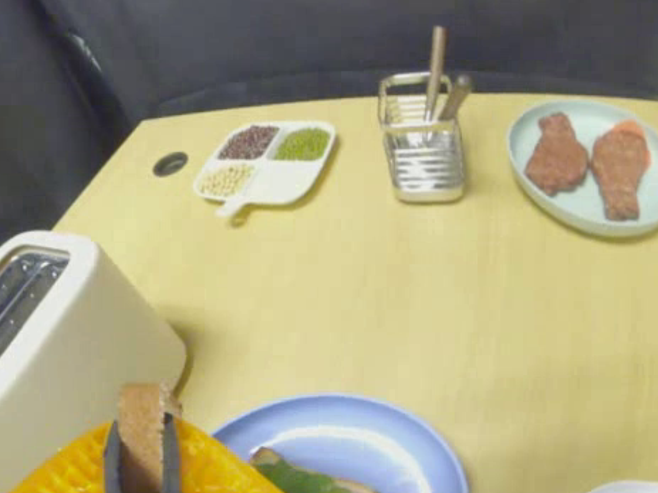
<question>am i right that the bread slice at (141, 418) is further from camera than the toaster at (23, 365)</question>
<answer>No.</answer>
<question>how far away is the spot at pixel (189, 301) from the camera in this shot
Answer in m. Answer in a sentence.</question>
<answer>From the look of it, the spot at pixel (189, 301) is 0.444 m from the camera.</answer>
<question>closer one? the spot at pixel (165, 196) / the spot at pixel (537, 345)
Answer in a sentence.</question>
<answer>In the depth comparison of the spot at pixel (165, 196) and the spot at pixel (537, 345), the closer one is the spot at pixel (537, 345).</answer>
<question>What's the as-the-crow-flies distance from the spot at pixel (468, 229) to the toaster at (23, 365)? Answer in m. Answer in a sentence.</question>
<answer>The segment joining the spot at pixel (468, 229) and the toaster at (23, 365) has a length of 0.390 m.</answer>
<question>how far away is the plate at (364, 443) from the camera in this shot
Answer in m. Answer in a sentence.</question>
<answer>The range from the camera to the plate at (364, 443) is 0.295 m.</answer>
<question>What's the difference between how far the spot at pixel (185, 138) is and how far the spot at pixel (269, 338) is from the camera? Answer in m. Answer in a sentence.</question>
<answer>With the spot at pixel (269, 338) set to zero depth, the spot at pixel (185, 138) sits at 0.295 m.</answer>
